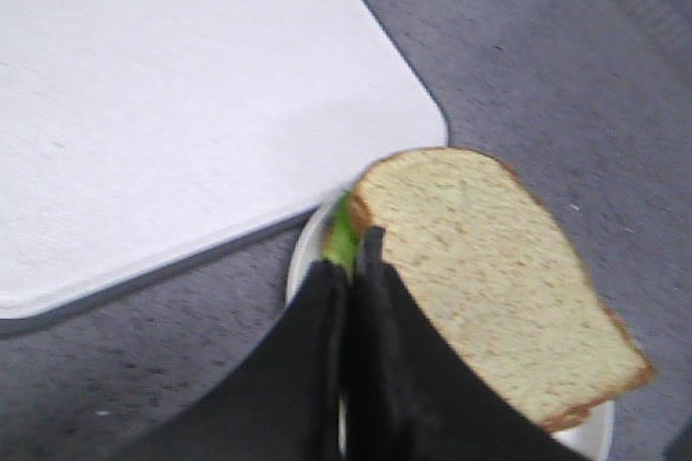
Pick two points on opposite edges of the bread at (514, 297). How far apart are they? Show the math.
Physical size ≈ 14.5 cm
Endpoints: (397, 155), (601, 401)
Size in pixels = √((601 − 397)² + (401 − 155)²) = 320 px
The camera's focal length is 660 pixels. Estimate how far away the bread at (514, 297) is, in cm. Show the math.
Distance from the camera = focal length × physical size ÷ size in pixels = 660 × 14.5 ÷ 320 = 29.9 cm
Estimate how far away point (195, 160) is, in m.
0.34
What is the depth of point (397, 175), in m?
0.32
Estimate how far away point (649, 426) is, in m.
0.39
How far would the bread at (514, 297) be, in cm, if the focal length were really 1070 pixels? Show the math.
Distance from the camera = focal length × physical size ÷ size in pixels = 1070 × 14.5 ÷ 320 = 48.5 cm
